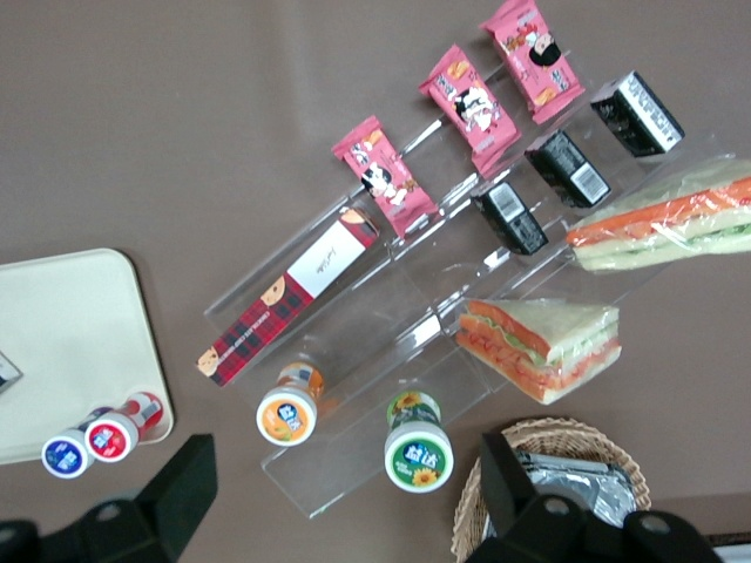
Tell me how far the end effector's fingertips are from the sandwich at <548, 345>. Give it in millimetres. Roughly is fine. Leave out the unit.
Answer:
203
